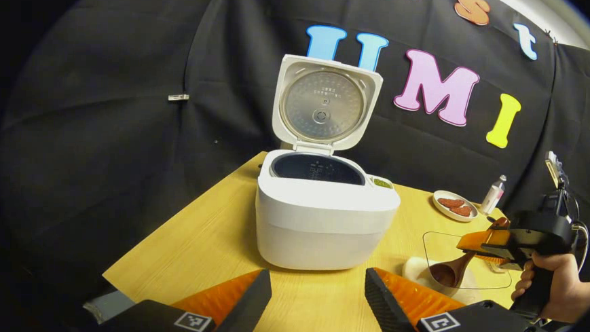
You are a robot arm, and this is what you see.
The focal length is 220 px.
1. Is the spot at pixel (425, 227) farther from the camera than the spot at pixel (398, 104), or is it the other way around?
The spot at pixel (398, 104).
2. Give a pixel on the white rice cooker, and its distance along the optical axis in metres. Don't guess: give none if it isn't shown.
(321, 216), 0.28 m
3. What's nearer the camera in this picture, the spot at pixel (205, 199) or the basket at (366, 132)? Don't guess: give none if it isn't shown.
none
